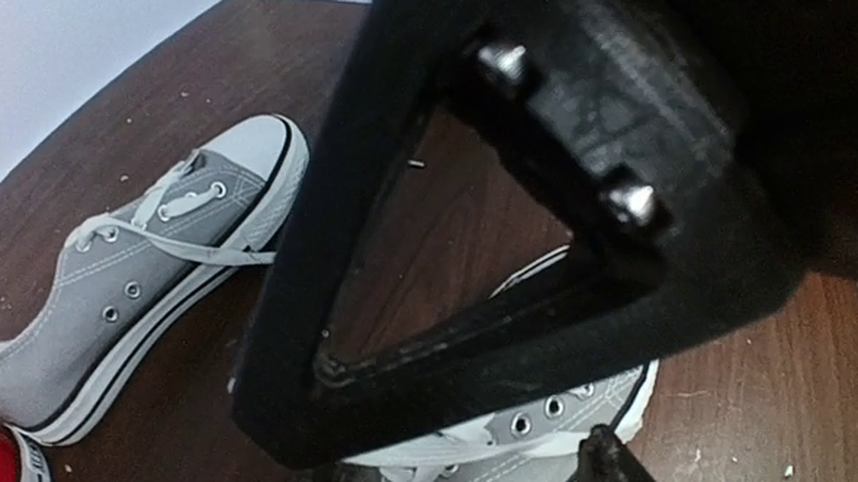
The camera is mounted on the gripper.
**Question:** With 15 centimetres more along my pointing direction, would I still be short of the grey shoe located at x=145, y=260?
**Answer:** No.

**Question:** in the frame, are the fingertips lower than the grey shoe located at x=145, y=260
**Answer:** Yes.

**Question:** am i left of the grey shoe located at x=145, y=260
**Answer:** No.

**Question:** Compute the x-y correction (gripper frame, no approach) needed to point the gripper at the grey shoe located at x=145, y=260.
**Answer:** 16.7 centimetres left / 2.8 centimetres down.

